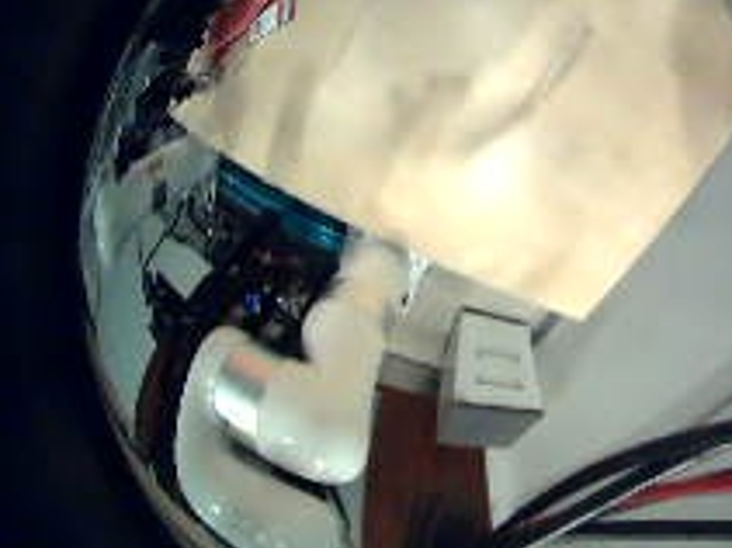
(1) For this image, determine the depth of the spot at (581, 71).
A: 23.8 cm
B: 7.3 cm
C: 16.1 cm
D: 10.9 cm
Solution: C
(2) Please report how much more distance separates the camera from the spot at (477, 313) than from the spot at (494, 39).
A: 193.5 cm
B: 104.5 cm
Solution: B
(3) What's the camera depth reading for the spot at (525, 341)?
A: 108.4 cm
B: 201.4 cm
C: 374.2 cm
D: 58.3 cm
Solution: A
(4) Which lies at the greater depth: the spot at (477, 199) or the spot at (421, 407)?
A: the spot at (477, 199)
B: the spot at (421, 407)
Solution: B
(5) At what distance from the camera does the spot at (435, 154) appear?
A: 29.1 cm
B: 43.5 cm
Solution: A
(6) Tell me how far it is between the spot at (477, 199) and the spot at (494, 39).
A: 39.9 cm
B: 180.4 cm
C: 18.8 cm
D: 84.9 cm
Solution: C
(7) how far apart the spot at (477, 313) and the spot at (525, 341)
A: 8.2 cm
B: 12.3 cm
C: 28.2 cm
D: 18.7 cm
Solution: C
